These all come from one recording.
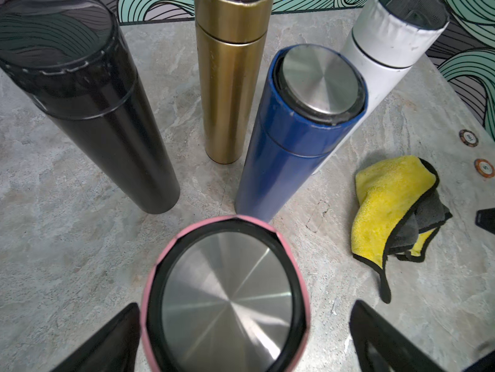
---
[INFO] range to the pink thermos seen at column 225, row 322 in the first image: 7 centimeters
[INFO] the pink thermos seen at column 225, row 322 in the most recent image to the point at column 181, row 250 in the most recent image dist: 3 centimeters
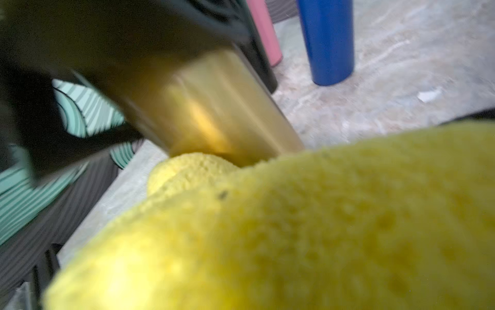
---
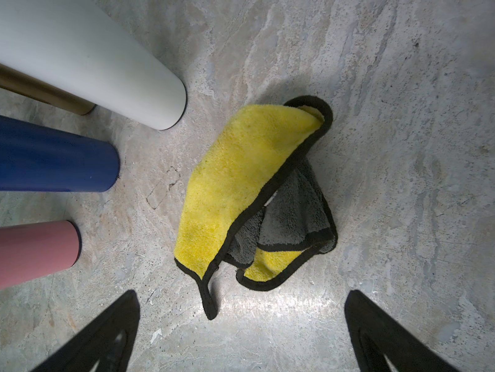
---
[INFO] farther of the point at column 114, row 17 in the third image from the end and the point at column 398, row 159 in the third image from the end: The point at column 398, row 159 in the third image from the end
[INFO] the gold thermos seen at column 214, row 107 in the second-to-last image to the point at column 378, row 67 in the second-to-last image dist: 29 centimeters
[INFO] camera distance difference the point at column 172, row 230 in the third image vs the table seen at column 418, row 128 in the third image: 6 centimeters
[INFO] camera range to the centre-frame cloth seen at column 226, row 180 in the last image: 17 centimeters
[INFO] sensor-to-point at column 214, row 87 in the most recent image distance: 24 centimeters
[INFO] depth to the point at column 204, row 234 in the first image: 9 centimeters
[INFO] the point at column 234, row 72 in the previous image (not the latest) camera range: 8 centimeters
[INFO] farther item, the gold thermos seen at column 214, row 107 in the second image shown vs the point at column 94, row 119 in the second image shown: The point at column 94, row 119 in the second image shown
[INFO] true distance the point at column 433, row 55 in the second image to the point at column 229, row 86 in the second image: 31 centimeters
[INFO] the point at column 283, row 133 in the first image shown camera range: 13 centimeters
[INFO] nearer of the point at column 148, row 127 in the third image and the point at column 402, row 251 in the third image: The point at column 402, row 251 in the third image
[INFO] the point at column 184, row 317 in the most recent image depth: 24 centimeters
